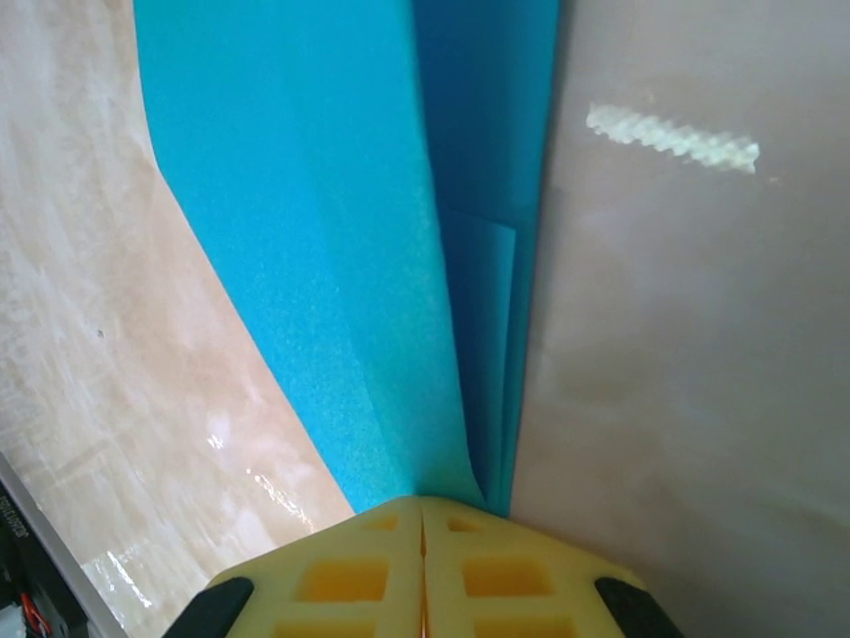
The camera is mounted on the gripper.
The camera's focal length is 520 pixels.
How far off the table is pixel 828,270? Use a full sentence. Relative to the table, the height of pixel 828,270 is 0.0 centimetres.
